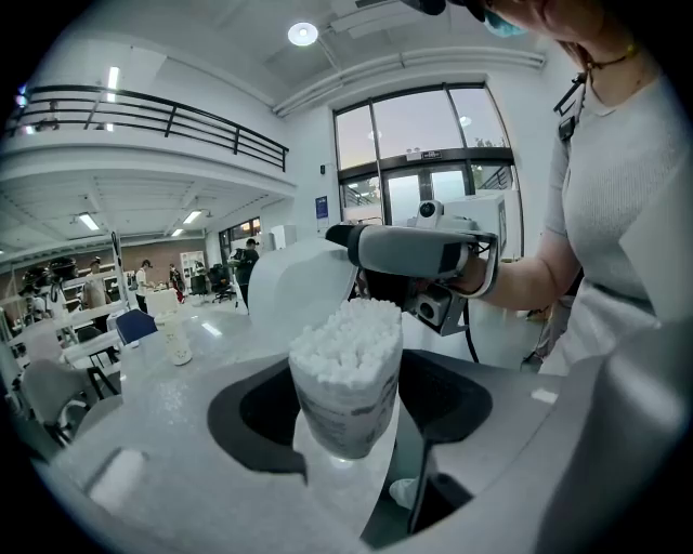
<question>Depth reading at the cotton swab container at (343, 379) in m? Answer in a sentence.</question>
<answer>Seen from the camera, the cotton swab container at (343, 379) lies at a depth of 0.07 metres.</answer>
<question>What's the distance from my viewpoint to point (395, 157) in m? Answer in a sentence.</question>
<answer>The camera is separated from point (395, 157) by 2.75 metres.</answer>
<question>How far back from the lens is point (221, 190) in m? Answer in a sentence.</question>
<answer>In camera coordinates, point (221, 190) has a depth of 2.85 metres.</answer>
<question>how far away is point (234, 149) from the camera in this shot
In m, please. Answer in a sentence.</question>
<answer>Point (234, 149) lies at roughly 2.22 metres from the camera.</answer>
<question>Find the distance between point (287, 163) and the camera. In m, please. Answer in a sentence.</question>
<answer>From the viewpoint of this photo, point (287, 163) is 3.50 metres away.</answer>
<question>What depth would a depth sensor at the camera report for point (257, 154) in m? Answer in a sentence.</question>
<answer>Point (257, 154) is at a depth of 2.73 metres.</answer>
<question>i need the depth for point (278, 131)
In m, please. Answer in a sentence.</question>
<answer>Looking through the camera, point (278, 131) is about 3.16 metres away.</answer>
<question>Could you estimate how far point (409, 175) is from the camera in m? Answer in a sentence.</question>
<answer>The distance from the camera to point (409, 175) comes out to 2.78 metres.</answer>
